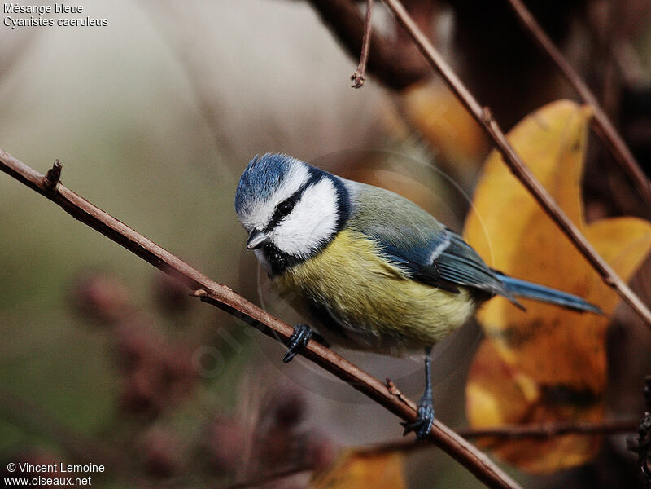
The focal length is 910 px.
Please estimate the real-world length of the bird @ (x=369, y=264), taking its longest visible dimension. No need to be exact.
roughly 11 centimeters
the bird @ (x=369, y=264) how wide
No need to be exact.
roughly 5 centimeters
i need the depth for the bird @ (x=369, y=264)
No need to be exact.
roughly 25 centimeters
